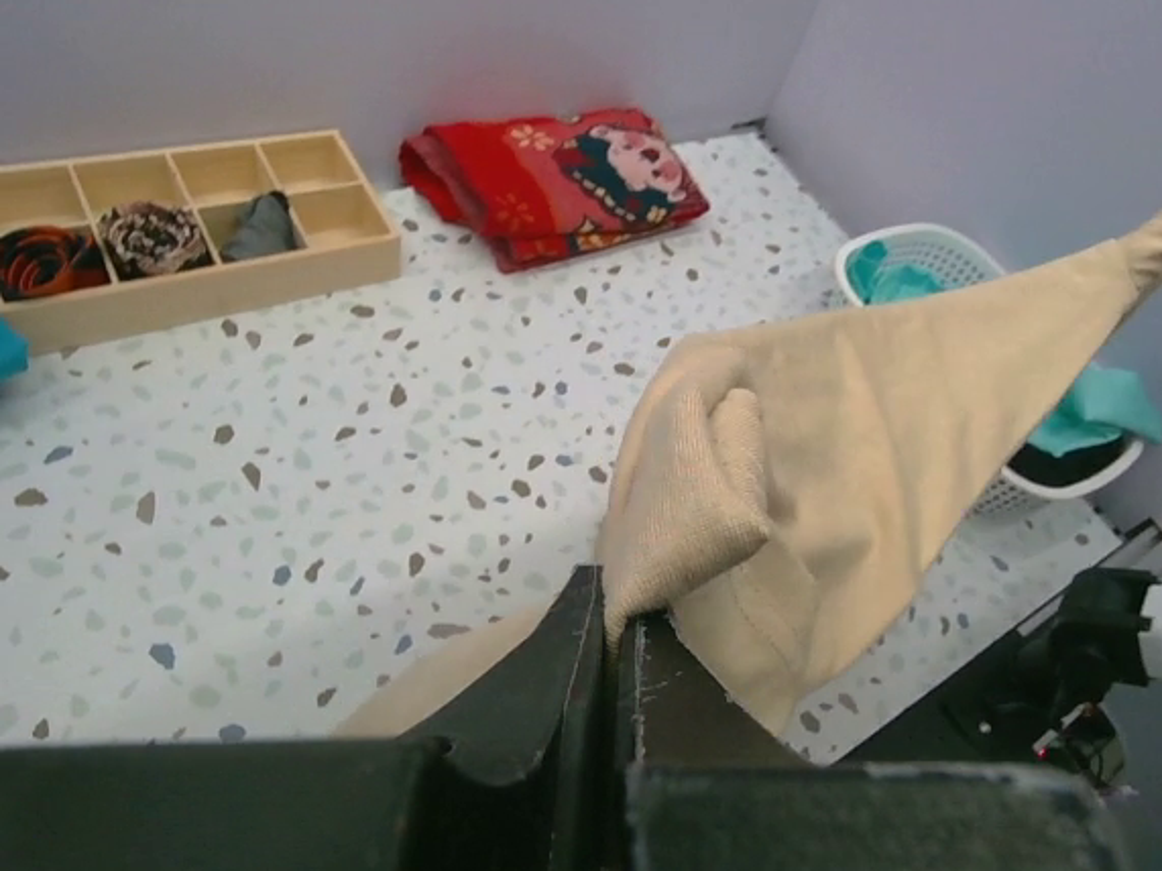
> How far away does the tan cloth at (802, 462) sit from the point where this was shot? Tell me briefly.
The depth is 23.0 centimeters.
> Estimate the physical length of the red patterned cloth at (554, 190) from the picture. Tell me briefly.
Maybe 29.1 centimeters.
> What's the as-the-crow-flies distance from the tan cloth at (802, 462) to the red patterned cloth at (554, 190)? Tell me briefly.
The distance is about 67.4 centimeters.
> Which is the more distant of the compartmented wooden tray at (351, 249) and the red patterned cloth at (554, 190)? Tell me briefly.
The red patterned cloth is more distant.
